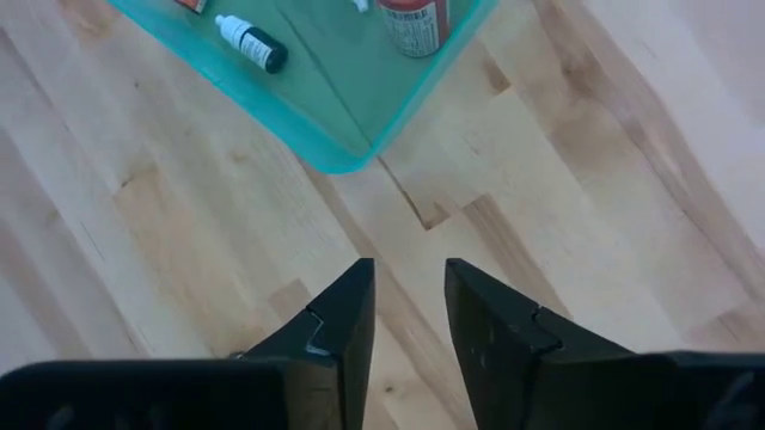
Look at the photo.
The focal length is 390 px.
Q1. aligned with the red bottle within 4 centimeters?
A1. No

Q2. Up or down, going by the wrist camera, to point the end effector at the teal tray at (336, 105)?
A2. In the picture, up.

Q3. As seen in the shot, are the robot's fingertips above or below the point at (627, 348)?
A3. The robot's fingertips appear above the point at (627, 348) in the shot.

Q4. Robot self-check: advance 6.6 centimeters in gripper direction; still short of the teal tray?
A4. Yes

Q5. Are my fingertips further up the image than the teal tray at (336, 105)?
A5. No.

